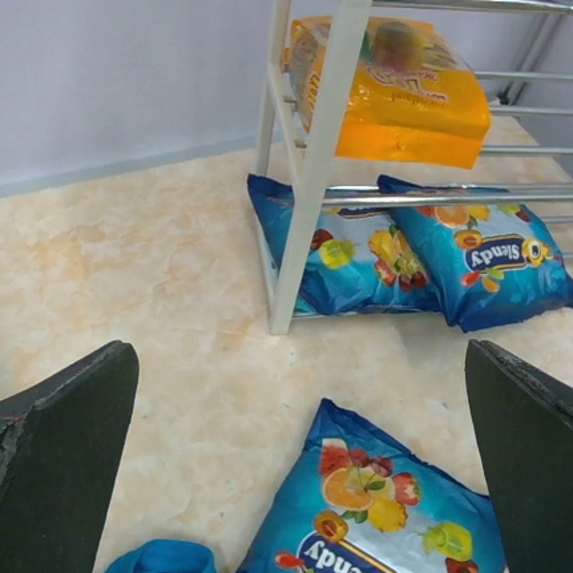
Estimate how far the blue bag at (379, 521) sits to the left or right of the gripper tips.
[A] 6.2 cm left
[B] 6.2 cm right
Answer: [B]
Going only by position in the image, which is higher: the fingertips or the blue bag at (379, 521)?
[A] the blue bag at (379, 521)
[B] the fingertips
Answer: [B]
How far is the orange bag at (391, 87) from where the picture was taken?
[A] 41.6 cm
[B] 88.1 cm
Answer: [A]
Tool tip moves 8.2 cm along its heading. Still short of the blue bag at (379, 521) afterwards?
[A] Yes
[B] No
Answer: [B]
